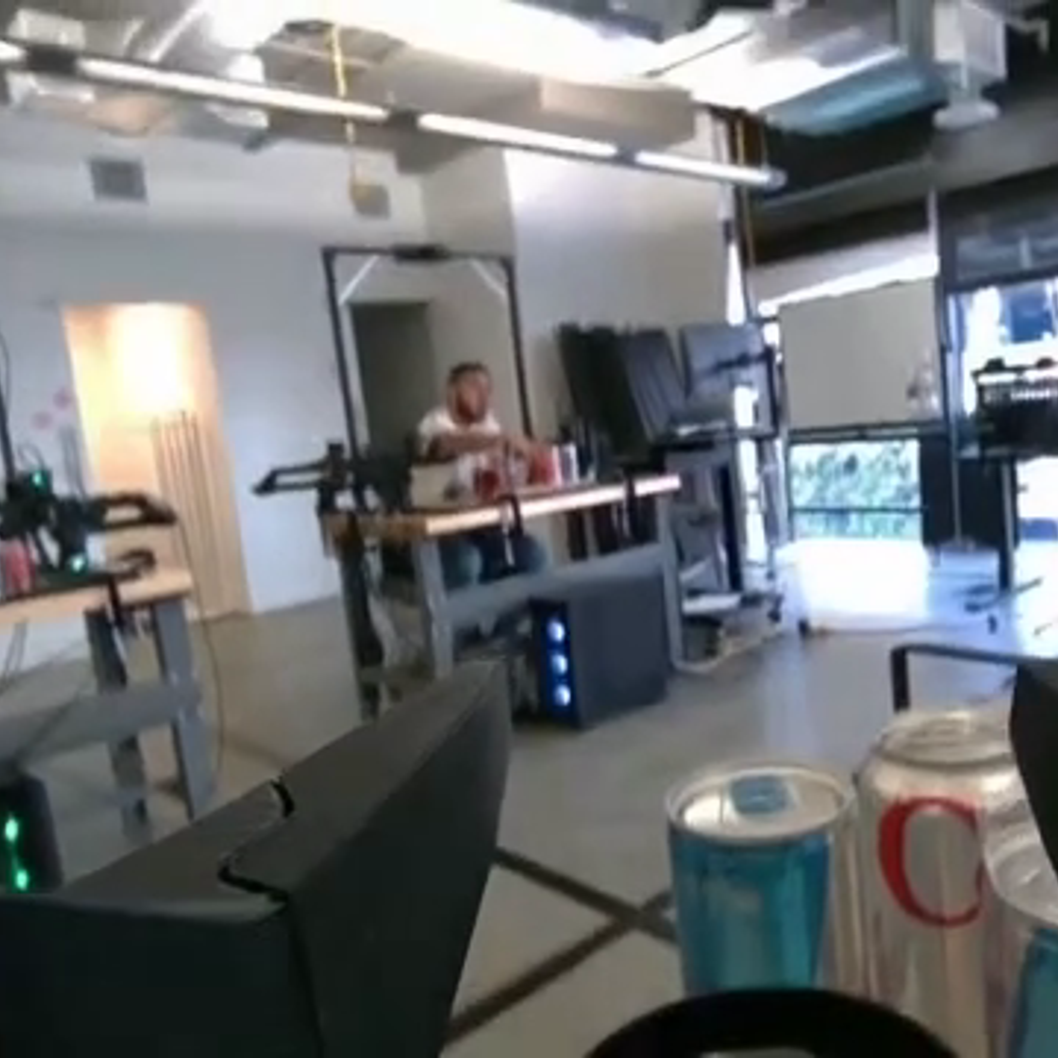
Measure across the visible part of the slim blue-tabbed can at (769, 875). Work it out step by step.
True size: about 4.6 cm
Edges: (673, 880), (849, 871)
Size in the image = sqrt((849 - 673)^2 + (880 - 871)^2) = 176 px
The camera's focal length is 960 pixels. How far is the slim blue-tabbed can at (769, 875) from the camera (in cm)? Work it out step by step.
Depth = focal length * true size / size in the image = 960 * 4.6 / 176 = 25.1 cm
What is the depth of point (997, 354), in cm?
448.5
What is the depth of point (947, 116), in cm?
452.2
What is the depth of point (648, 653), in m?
3.38
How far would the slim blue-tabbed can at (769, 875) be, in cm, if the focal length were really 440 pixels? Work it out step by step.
Depth = focal length * true size / size in the image = 440 * 4.6 / 176 = 11.5 cm
